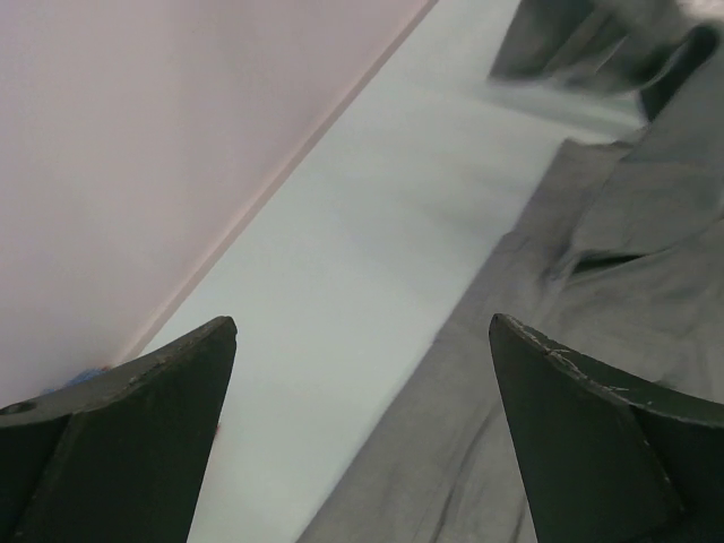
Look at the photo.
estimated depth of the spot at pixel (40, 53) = 377 mm.
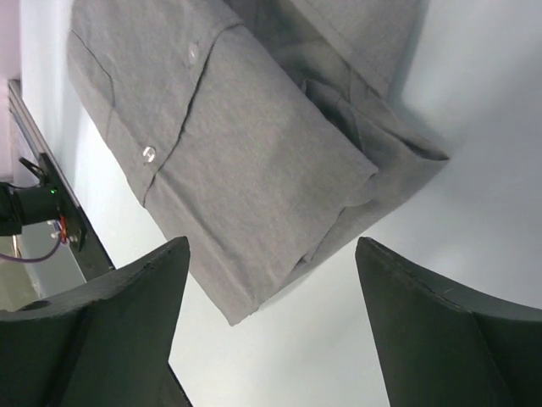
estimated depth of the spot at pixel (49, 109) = 569 mm.
